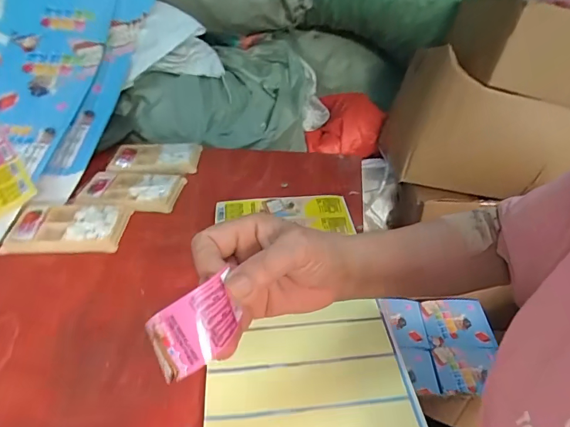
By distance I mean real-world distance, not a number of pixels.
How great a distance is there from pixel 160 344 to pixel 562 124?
939 mm

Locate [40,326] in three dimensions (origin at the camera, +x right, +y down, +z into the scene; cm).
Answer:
(-24.0, 11.1, 39.7)

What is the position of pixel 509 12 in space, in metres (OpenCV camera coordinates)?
(0.425, -0.381, 0.749)

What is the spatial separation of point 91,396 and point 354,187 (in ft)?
1.298

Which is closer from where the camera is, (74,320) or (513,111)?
(74,320)

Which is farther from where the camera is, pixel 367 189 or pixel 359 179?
pixel 367 189

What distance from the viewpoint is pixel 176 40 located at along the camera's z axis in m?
0.688

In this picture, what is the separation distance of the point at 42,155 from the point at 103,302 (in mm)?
245

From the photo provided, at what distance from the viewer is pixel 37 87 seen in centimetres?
61.1

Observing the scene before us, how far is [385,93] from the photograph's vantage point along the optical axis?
1280mm

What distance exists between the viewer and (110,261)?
46.1cm

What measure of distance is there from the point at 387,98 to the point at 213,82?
74.7 cm

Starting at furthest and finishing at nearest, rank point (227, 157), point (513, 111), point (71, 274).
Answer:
point (513, 111) > point (227, 157) > point (71, 274)

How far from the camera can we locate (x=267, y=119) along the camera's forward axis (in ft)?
2.524

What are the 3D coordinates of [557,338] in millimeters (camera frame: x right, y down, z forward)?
(162, 74, 234)

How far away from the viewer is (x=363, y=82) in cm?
129.0

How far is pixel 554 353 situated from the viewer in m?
0.230

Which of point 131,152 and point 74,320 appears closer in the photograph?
point 74,320

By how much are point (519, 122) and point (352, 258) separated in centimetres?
75.4

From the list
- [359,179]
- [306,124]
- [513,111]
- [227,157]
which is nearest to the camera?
[359,179]

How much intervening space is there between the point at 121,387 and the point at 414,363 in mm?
749

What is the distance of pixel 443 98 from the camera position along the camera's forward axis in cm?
82.5

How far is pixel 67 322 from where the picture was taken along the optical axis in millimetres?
400
